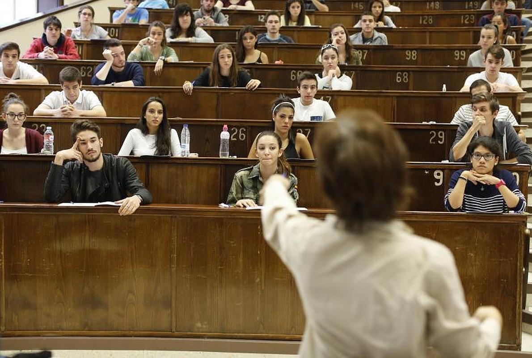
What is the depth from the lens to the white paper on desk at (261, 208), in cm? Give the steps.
Edge pixels: (245, 207), (307, 209)
Real span across the line of sight ≈ 26.5 cm
Span in the image = √((307 − 245)² + (209 − 207)²) = 62 px
Focal length ≈ 690 px
Distance = focal length × real span / span in the image = 690 × 26.5 / 62 = 294.9 cm
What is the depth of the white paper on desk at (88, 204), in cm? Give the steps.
Edge pixels: (58, 205), (119, 204)
Real span across the line of sight ≈ 26.2 cm
Span in the image = √((119 − 58)² + (205 − 204)²) = 61 px
Distance = focal length × real span / span in the image = 690 × 26.2 / 61 = 296.4 cm
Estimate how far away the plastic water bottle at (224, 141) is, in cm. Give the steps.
Edge pixels: (225, 124), (223, 158)
Real span across the line of sight ≈ 19.1 cm
Span in the image = √((225 − 223)² + (158 − 124)²) = 34 px
Distance = focal length × real span / span in the image = 690 × 19.1 / 34 = 387.6 cm
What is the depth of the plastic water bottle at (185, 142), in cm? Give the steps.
Edge pixels: (185, 123), (185, 156)
Real span across the line of sight ≈ 18.7 cm
Span in the image = 156 − 123 = 33 px
Distance = focal length × real span / span in the image = 690 × 18.7 / 33 = 391.0 cm
